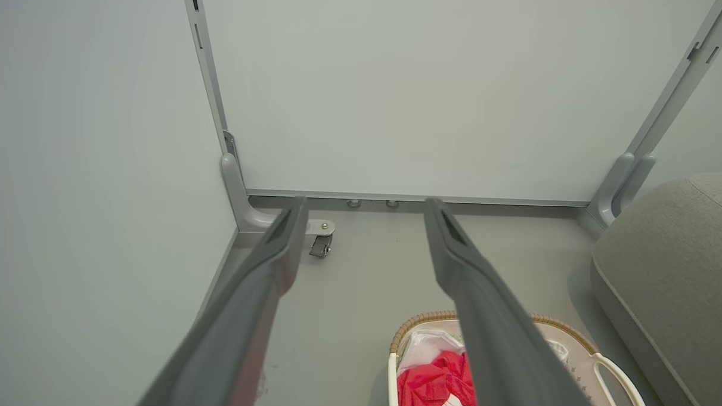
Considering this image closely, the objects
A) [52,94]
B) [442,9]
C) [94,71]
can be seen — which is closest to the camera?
[52,94]

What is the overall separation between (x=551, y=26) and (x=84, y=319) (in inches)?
31.05

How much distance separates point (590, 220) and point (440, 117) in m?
0.560

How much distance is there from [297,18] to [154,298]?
1.589 feet

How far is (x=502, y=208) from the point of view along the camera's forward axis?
856mm

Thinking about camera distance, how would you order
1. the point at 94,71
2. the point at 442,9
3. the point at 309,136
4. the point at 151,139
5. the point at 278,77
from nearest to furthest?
1. the point at 94,71
2. the point at 151,139
3. the point at 442,9
4. the point at 278,77
5. the point at 309,136

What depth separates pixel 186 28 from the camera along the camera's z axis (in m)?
0.375

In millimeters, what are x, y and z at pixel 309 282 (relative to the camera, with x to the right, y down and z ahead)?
(-107, 169, 627)

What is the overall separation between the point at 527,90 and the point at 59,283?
0.760 m

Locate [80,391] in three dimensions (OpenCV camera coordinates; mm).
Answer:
(-255, 173, 252)

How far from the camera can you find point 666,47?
53.9cm

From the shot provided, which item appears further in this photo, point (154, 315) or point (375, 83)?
point (375, 83)

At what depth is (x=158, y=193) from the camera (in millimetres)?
352

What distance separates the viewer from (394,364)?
36.1 centimetres

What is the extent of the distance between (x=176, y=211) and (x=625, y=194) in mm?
1042

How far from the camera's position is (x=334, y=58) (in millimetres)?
533

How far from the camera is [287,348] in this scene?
1.716 feet

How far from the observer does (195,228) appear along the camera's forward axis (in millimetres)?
450

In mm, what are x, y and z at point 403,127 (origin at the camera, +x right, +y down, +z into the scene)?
(95, -167, 631)

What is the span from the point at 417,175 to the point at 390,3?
37.2 cm

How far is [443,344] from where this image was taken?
444mm

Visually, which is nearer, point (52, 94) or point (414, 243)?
point (52, 94)
